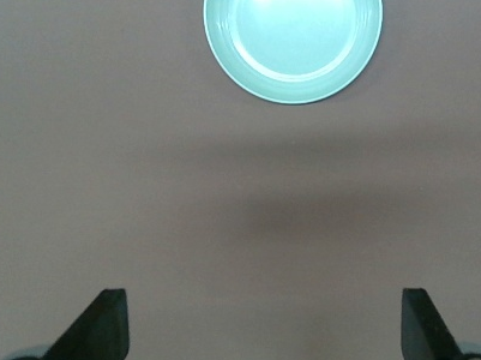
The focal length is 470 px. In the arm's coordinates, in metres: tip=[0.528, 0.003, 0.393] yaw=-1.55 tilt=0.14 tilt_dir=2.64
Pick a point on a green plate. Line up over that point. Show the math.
Green plate: pixel (293, 3)
Where the gripper would land: (310, 103)
Gap right in the image ≈ -0.018 m
Gap up in the image ≈ 0.116 m
Image right, in the arm's axes = (cos(yaw), sin(yaw)) = (cos(-1.55), sin(-1.55)) = (0.021, -1.000)
Image up, in the arm's axes = (-sin(yaw), cos(yaw)) = (1.000, 0.021)
Move = gap right × image right + gap up × image up = -0.018 × (0.021, -1.000) + 0.116 × (1.000, 0.021) = (0.116, 0.020) m
New position = tip + move = (0.528, 0.003) + (0.116, 0.020) = (0.644, 0.023) m
Distance to move = √(0.116² + 0.020²) = 0.118 m
Lined up before the move (within 0.02 m)? 0.118 ≥ 0.02, so no
